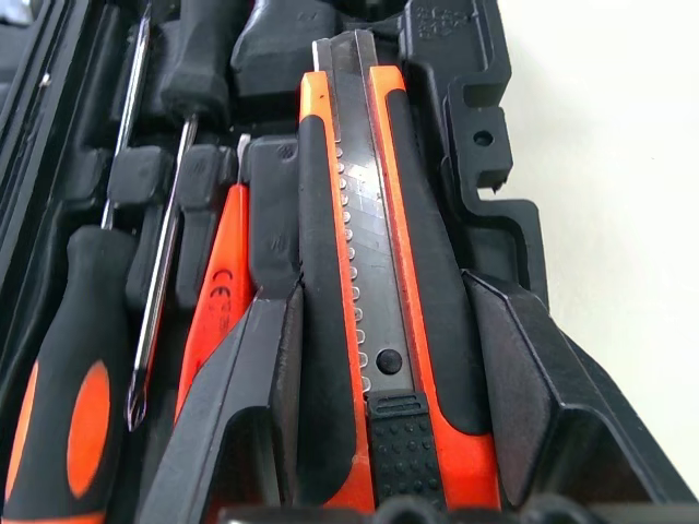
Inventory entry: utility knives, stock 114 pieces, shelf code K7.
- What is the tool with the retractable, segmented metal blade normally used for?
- It is used for cutting materials such as cardboard, paper or tape.
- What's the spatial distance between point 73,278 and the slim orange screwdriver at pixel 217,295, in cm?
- Looks like 4.4 centimetres.
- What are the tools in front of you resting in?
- A black molded plastic tool case
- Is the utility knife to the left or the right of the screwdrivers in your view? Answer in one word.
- Right
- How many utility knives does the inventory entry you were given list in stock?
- 114 pieces
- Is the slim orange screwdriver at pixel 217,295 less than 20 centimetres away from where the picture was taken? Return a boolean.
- True
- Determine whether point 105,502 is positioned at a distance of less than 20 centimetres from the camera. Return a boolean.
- True
